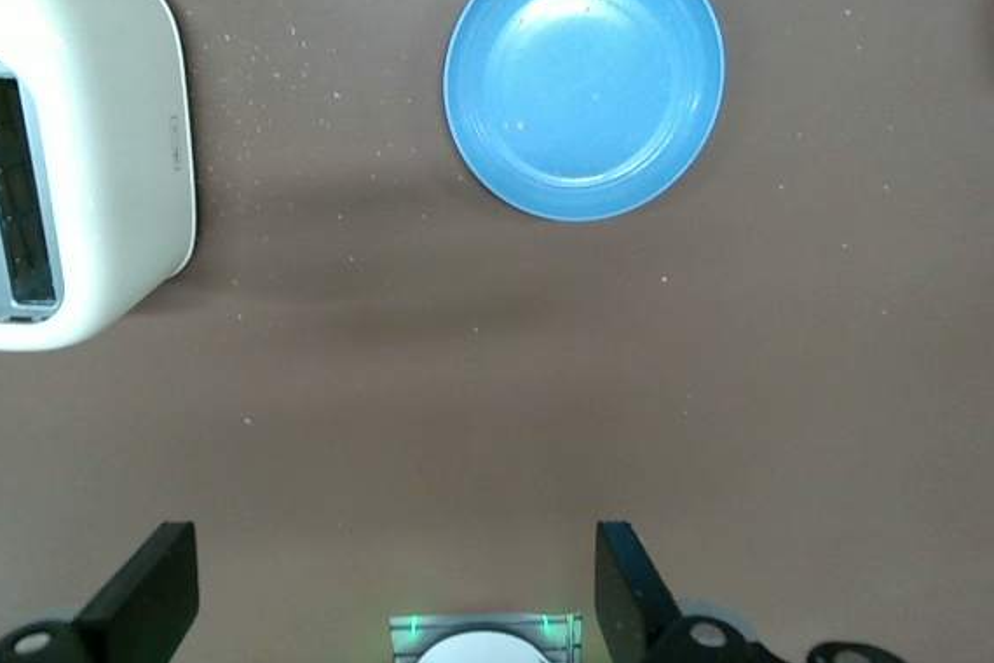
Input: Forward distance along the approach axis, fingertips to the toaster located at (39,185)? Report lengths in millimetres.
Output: around 210mm
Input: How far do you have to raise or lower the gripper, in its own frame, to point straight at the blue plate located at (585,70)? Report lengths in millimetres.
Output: 185mm up
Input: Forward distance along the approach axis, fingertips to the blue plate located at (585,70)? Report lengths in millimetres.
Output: around 347mm
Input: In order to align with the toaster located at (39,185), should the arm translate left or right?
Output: left
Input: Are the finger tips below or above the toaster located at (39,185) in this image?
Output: below
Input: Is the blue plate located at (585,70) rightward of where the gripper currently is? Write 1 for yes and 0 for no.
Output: 1
